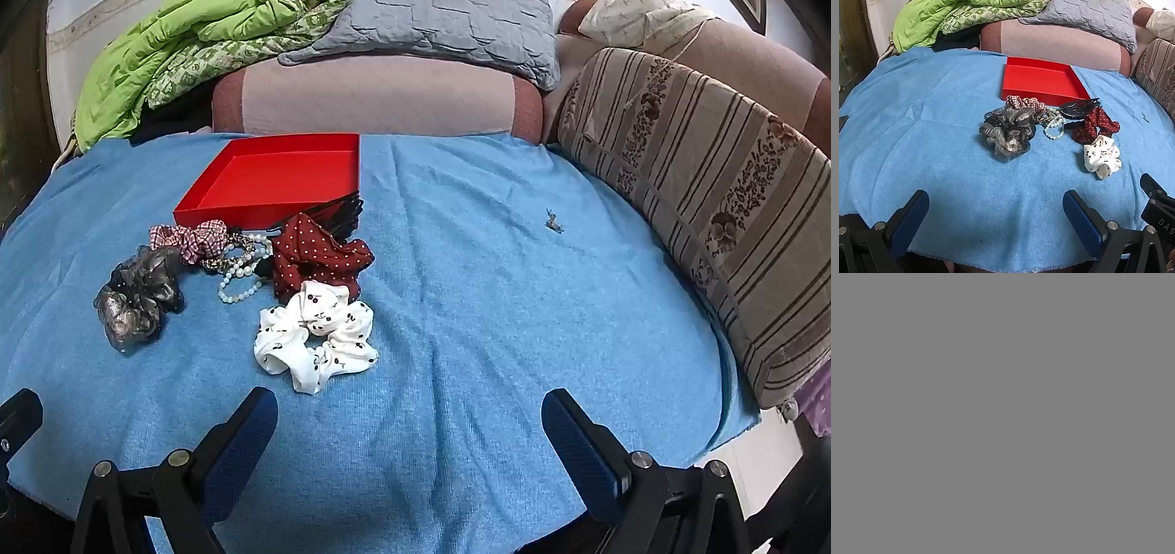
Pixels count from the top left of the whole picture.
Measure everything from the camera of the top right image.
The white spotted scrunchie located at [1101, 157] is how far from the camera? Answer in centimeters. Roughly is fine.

23 centimeters

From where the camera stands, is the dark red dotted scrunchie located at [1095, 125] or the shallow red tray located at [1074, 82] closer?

the dark red dotted scrunchie

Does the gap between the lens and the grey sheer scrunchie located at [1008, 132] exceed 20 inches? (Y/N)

N

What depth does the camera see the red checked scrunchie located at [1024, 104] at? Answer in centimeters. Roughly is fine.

30 centimeters

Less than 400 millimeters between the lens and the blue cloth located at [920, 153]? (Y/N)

Y

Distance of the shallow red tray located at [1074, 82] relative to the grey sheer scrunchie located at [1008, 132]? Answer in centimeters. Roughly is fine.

35 centimeters

